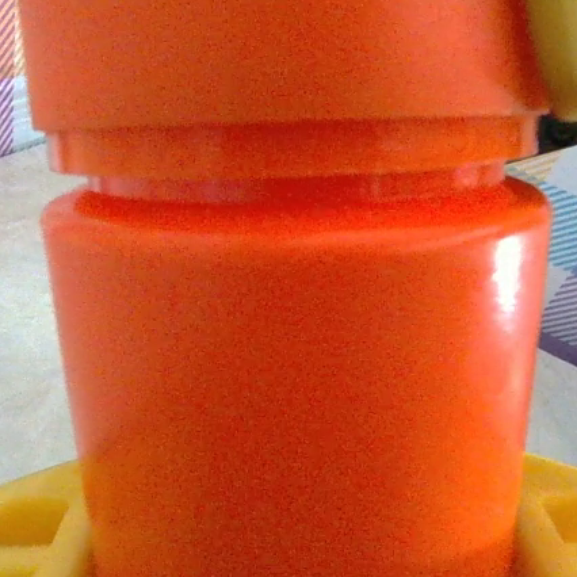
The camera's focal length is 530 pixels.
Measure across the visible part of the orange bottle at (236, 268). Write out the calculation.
Real size ≈ 4.9 cm
Opposite edges: (50, 268), (543, 268)
Size in the image = 543 - 50 = 493 px
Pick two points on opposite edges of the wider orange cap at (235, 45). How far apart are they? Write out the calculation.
Real size ≈ 4.5 cm
Opposite edges: (25, 45), (530, 45)
Size in the image = 530 - 25 = 505 px
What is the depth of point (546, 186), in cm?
62.8
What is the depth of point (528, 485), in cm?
7.0
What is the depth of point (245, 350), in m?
0.046
